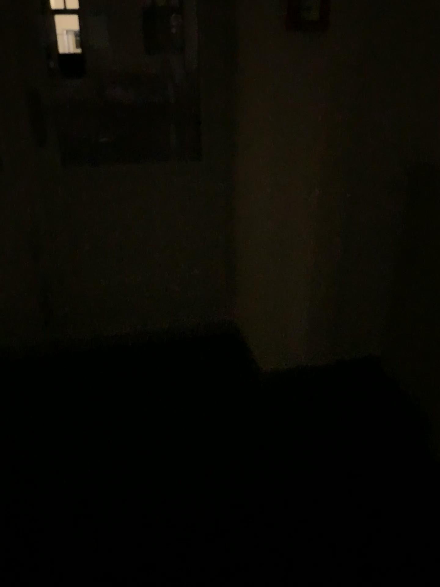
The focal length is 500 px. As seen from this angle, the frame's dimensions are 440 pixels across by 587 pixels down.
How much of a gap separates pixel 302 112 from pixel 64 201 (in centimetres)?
110

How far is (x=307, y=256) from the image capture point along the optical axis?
2029 mm

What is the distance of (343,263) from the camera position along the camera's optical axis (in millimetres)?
2121

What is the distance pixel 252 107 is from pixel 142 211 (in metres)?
0.72

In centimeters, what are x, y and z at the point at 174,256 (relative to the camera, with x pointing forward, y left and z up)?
(244, 22, 15)

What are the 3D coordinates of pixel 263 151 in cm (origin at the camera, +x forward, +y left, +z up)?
(192, -17, 53)

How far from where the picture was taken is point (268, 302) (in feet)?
7.12

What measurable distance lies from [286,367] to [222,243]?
0.69m

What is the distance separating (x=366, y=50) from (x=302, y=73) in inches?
9.6

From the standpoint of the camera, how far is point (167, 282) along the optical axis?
2496 mm

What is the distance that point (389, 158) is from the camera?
1.94 metres

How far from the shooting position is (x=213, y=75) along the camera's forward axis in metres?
2.15

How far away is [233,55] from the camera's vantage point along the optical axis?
2082mm

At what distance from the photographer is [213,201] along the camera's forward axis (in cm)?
238

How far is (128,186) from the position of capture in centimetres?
224

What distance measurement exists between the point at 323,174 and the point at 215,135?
0.64m

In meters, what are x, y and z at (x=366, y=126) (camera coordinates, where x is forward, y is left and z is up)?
(1.87, -0.56, 0.61)
